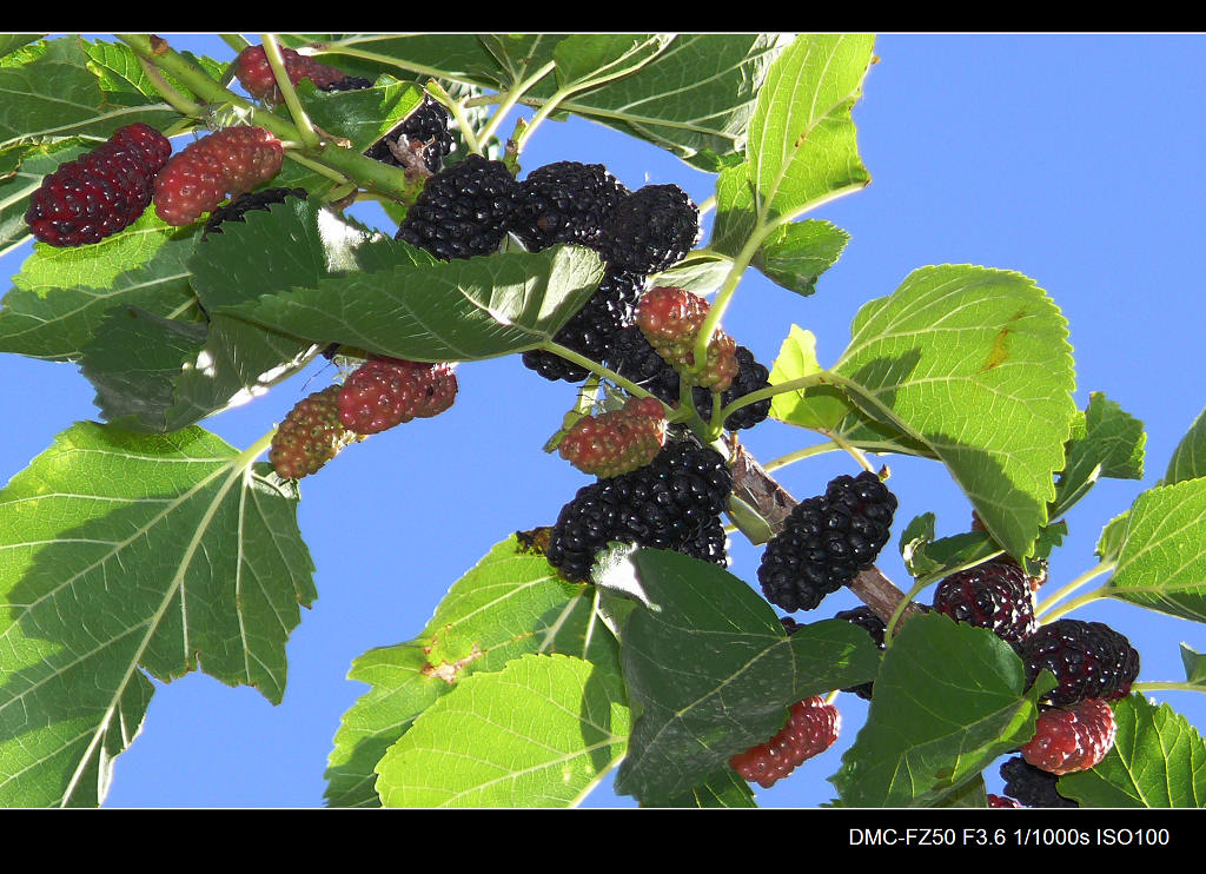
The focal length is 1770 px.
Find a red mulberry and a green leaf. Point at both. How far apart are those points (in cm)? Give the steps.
Red mulberry: at (99, 190), depth ≈ 25.8 cm
Green leaf: at (438, 305), depth ≈ 22.9 cm
Difference in the image plane ≈ 5.6 cm
Depth difference = 25.8 − 22.9 = 2.9 cm
Distance = √(difference in the image plane² + depth difference²) = √(5.6² + 2.9²) = 6.3 cm
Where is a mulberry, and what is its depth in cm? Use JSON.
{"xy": [644, 508], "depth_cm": 25.5}
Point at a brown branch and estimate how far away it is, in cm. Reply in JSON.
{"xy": [782, 508], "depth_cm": 27.1}
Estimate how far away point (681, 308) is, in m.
0.25
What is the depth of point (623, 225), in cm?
26.6
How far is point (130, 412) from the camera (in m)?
0.25
